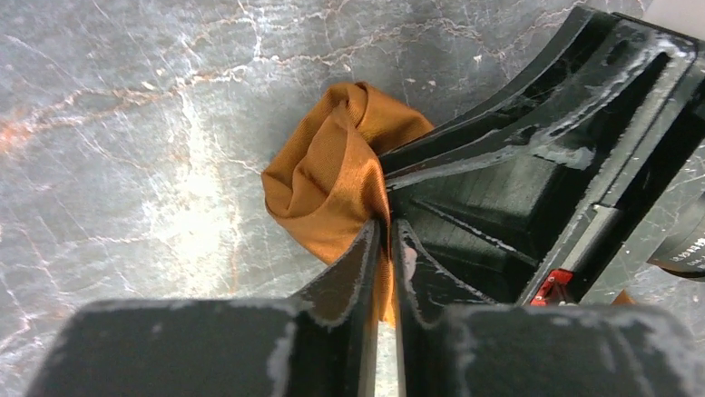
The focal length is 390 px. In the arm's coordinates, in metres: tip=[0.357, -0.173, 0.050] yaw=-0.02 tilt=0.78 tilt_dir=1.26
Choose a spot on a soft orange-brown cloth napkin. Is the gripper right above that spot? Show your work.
Soft orange-brown cloth napkin: pixel (321, 176)
Going straight down, the gripper lands at: (363, 208)
Offset right in the picture ~ -0.022 m
Offset up in the picture ~ 0.020 m
Picture right, in the arm's axes = (cos(yaw), sin(yaw)) = (cos(-0.02), sin(-0.02)) = (1.000, -0.020)
Picture up, in the arm's axes = (-sin(yaw), cos(yaw)) = (0.020, 1.000)
Move = offset right * picture right + offset up * picture up = -0.022 * (1.000, -0.020) + 0.020 * (0.020, 1.000) = (-0.022, 0.020) m
Target = tip + move = (0.357, -0.173) + (-0.022, 0.020) = (0.335, -0.153) m
Length of the move = sqrt((-0.022)**2 + 0.020**2) = 0.030 m
Lined up (within 0.02 m)? 0.030 >= 0.02, so no
